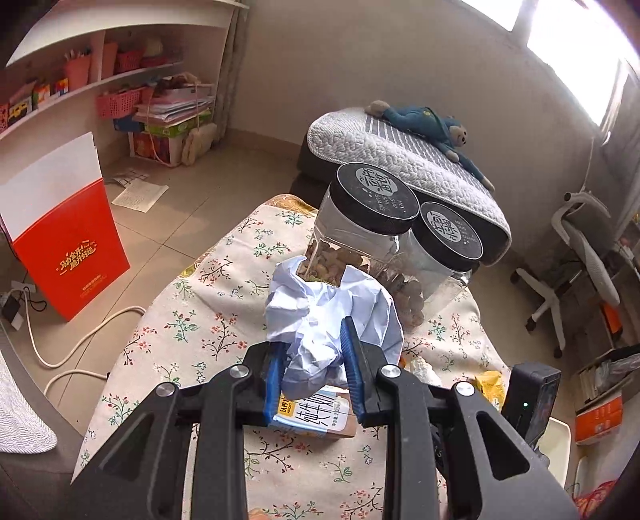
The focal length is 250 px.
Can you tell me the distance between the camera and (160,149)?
2.676ft

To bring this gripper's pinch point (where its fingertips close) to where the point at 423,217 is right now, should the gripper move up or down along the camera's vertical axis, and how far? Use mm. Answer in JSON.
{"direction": "up", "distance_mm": 84}

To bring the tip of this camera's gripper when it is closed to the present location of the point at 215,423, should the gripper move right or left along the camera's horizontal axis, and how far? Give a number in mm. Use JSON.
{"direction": "left", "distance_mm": 27}

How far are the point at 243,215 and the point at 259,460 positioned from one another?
2.377ft

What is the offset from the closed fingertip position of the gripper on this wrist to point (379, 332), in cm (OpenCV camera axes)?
(3.7, 0.4, 0.4)

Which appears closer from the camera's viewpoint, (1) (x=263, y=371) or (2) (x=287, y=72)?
(1) (x=263, y=371)

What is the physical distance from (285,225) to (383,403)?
34.7 centimetres

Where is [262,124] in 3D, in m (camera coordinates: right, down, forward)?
(-0.255, -0.679, 1.035)

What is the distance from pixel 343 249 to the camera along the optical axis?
0.786ft

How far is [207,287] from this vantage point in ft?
0.954

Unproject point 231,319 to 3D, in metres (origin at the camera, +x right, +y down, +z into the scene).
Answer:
(-0.096, 0.063, 0.270)

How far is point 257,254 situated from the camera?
1.126 feet

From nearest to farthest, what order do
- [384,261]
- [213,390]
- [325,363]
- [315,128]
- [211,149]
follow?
[213,390] < [325,363] < [384,261] < [315,128] < [211,149]

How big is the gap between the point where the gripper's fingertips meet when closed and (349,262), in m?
0.130

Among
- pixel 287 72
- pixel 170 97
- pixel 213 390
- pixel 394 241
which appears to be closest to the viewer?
pixel 213 390

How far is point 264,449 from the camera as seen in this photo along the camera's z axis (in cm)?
18.6

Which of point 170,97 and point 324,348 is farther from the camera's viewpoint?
point 170,97

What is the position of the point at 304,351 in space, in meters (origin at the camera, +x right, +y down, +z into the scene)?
(-0.005, 0.036, 0.100)

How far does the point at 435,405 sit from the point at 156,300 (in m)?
0.305

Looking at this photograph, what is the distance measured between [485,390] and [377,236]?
0.295 meters

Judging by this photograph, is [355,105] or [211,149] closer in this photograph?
[355,105]

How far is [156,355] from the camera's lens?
0.213m

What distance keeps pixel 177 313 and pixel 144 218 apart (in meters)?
0.605

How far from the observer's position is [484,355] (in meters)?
0.314

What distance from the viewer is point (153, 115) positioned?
637mm

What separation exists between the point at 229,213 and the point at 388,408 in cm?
80.2

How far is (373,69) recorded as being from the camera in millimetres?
758
